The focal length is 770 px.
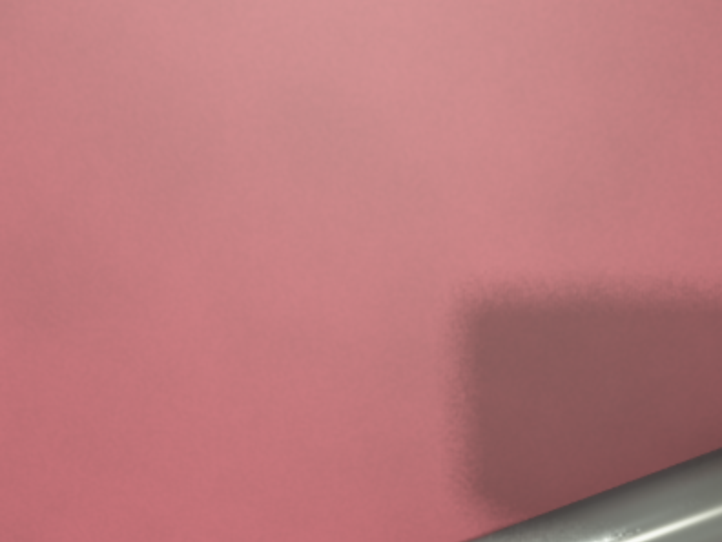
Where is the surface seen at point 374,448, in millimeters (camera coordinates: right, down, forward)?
(2, 27, 116)

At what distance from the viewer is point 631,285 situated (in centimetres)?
10.6

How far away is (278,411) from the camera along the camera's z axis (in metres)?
0.116

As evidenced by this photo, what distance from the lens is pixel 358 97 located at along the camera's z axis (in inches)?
4.12

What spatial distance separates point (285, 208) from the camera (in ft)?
0.358

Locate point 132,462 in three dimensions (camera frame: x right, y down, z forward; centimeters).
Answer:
(-3.5, 2.9, 12.0)

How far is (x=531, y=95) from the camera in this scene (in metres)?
0.102

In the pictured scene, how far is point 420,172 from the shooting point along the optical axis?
0.348ft

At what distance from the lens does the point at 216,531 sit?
0.122 meters

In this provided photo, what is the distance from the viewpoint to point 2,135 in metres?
0.111

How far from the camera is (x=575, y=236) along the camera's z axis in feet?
0.346

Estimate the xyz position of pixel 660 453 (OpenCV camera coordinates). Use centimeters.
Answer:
(4.5, 2.7, 11.1)
